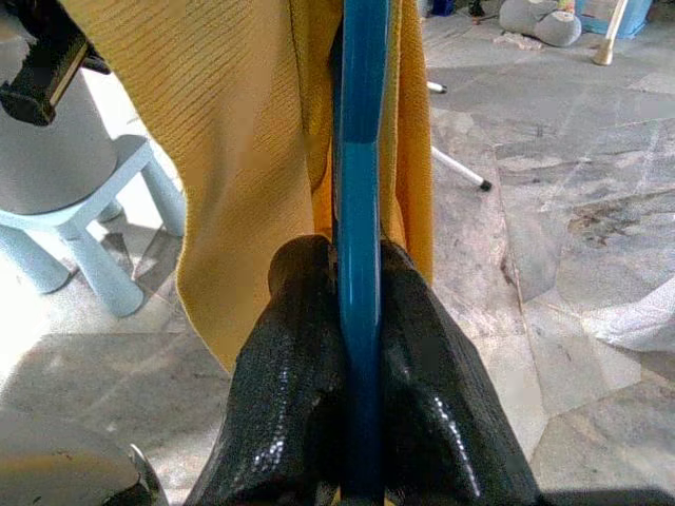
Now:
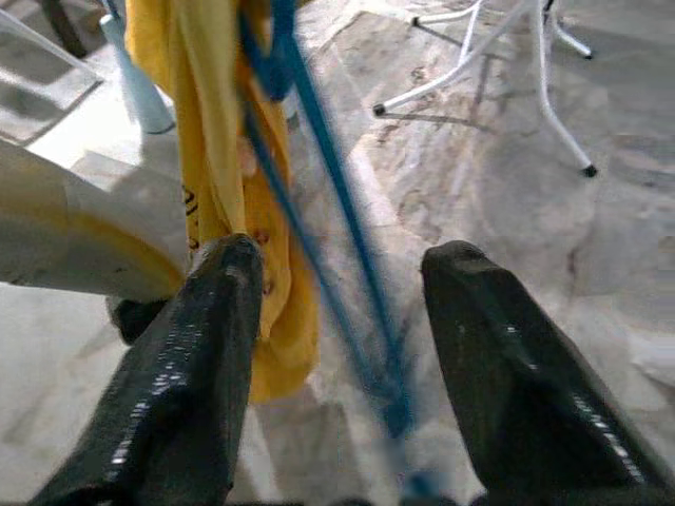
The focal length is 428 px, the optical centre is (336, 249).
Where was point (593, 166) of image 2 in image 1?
[485, 180]
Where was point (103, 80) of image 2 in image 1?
out of view
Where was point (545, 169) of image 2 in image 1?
[448, 196]
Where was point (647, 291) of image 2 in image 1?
[577, 275]
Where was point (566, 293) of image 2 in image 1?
[515, 304]
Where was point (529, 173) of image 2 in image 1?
[436, 205]
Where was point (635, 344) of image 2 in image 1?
[589, 325]
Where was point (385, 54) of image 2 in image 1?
hidden
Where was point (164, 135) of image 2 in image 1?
[62, 290]
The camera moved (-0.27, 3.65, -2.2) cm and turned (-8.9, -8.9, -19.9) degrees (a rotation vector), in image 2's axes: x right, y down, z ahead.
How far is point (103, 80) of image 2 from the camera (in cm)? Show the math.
Match in image 1: out of view, so can't triangulate
Depth ≈ 125.0 cm
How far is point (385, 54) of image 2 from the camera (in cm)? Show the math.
Match in image 1: hidden, so can't triangulate
Depth ≈ 134.9 cm
